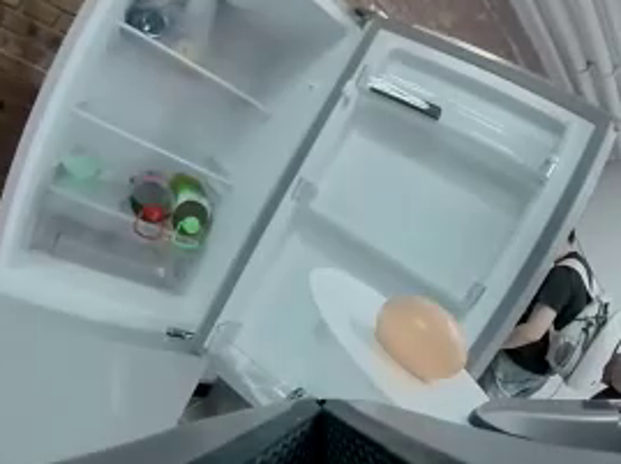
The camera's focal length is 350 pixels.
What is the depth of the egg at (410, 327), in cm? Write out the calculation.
Physical size ≈ 5.7 cm
Edge pixels: (385, 302), (455, 372)
Size in the image = √((455 - 385)² + (372 - 302)²) = 99 px
Depth = focal length × physical size / size in the image = 350 × 5.7 / 99 = 20.2 cm
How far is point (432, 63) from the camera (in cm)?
57.0
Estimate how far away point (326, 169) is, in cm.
63.3
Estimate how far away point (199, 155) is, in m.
1.018
